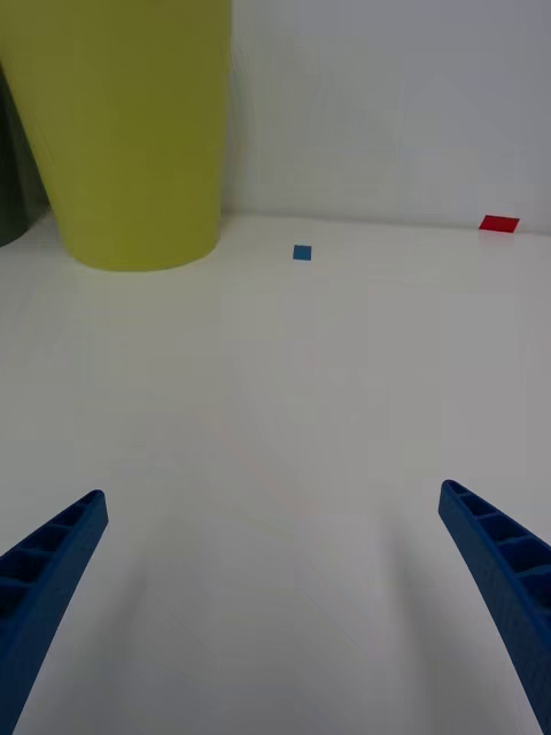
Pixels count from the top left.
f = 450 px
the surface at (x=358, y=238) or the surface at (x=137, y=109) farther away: surface at (x=358, y=238)
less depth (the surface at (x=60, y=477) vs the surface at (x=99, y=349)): surface at (x=60, y=477)
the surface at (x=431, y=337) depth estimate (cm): 36.4
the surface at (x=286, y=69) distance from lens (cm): 46.4
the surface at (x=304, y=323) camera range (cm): 37.0
